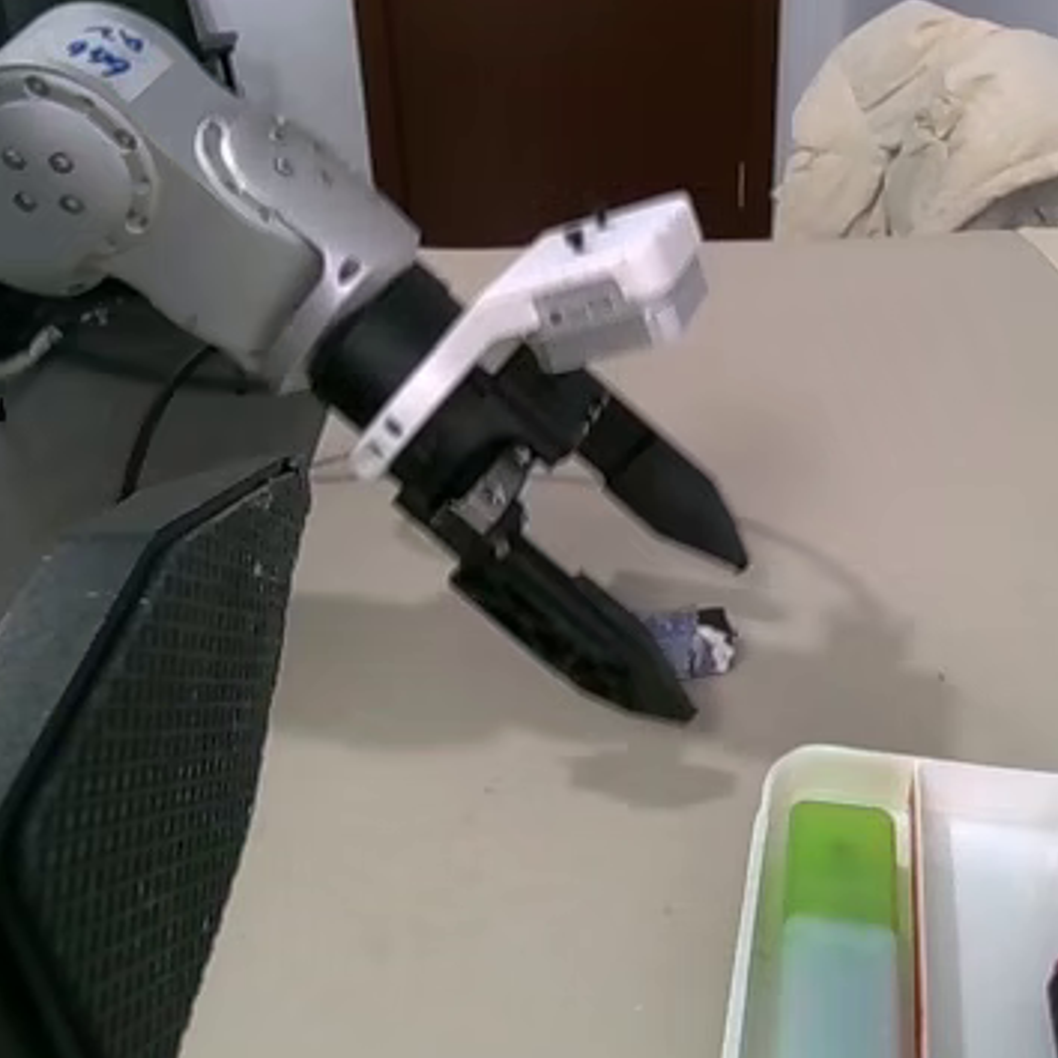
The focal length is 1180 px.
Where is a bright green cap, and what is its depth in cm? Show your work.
Location: (844, 871)
Endpoints: (787, 865), (895, 865)
Apparent size = 895 - 787 = 108 px
Actual size ≈ 2.5 cm
Distance from the camera = focal length × actual size / apparent size = 1180 × 2.5 / 108 = 27.3 cm
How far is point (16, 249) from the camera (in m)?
0.302
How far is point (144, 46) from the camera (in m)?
0.304
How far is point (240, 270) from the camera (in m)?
0.303
